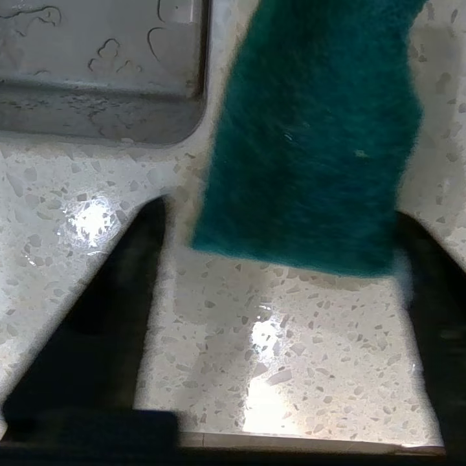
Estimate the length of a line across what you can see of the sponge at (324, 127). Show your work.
Actual size ≈ 5.0 cm
Edge pixels: (222, 109), (413, 143)
Size in pixels = √((413 - 222)² + (143 - 109)²) = 194 px
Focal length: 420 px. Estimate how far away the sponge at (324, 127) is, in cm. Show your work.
Distance = focal length · actual size / size in pixels = 420 · 5.0 / 194 = 10.8 cm
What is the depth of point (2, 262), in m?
0.135
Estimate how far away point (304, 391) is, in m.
0.152
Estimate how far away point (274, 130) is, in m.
0.105
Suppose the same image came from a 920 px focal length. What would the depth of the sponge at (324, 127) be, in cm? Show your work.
Distance = focal length · actual size / size in pixels = 920 · 5.0 / 194 = 23.7 cm
